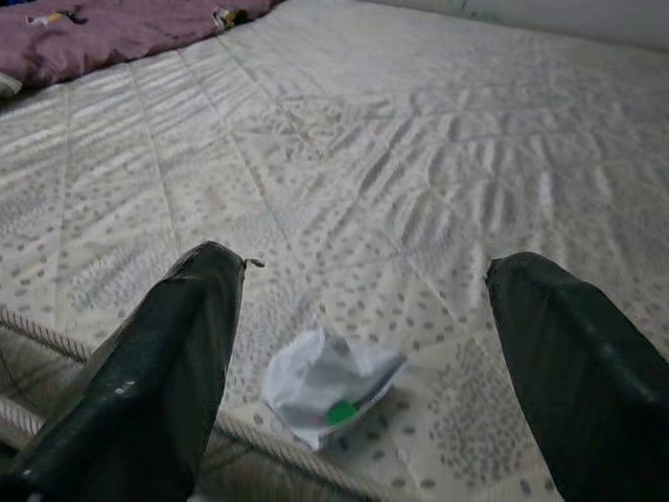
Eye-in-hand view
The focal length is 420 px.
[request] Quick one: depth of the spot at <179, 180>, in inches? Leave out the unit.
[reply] 18.7
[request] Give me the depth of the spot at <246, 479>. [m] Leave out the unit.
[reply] 0.258
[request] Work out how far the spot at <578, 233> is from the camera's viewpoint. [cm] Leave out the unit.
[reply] 45.3
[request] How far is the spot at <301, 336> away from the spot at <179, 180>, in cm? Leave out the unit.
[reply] 26.5
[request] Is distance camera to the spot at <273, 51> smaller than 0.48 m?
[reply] no
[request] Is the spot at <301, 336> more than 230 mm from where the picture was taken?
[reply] yes
